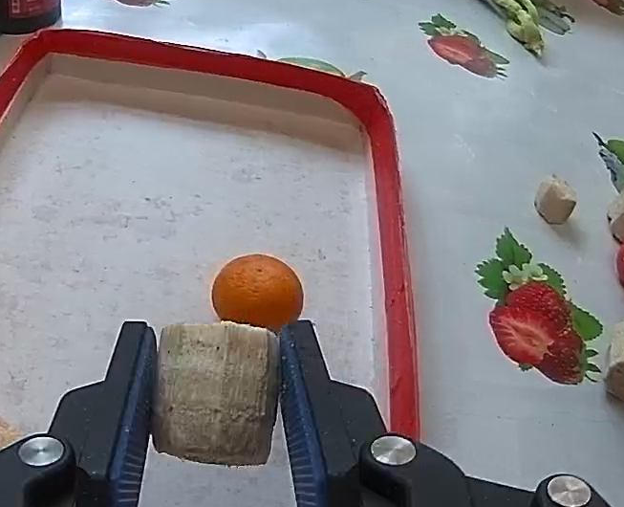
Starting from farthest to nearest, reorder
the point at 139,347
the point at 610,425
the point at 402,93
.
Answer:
the point at 402,93, the point at 610,425, the point at 139,347

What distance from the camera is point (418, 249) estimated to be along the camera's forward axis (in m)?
0.299

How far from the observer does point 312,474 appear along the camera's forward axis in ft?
0.262

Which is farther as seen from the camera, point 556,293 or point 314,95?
point 314,95

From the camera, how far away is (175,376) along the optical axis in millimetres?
109

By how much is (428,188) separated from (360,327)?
0.359 feet

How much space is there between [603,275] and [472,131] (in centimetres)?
12.9

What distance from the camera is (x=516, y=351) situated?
0.274 metres

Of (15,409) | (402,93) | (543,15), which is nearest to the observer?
(15,409)

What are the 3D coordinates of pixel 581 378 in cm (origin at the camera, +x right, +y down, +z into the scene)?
(13.8, 6.5, 27.3)

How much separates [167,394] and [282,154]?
0.729 feet

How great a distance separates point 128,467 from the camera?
78 mm

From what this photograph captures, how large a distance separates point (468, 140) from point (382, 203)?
11.6 centimetres

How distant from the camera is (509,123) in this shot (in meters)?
0.399

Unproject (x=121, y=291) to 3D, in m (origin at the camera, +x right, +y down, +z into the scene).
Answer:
(-0.079, 0.017, 0.238)

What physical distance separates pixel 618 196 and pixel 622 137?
121mm

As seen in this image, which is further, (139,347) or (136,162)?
(136,162)

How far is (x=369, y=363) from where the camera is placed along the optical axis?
24.9cm

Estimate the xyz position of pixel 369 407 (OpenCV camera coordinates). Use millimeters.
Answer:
(10, 25, 95)

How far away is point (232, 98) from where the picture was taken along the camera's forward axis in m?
0.331

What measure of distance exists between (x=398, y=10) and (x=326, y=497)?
0.471 m

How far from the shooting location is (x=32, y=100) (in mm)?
296

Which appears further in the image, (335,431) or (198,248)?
(198,248)
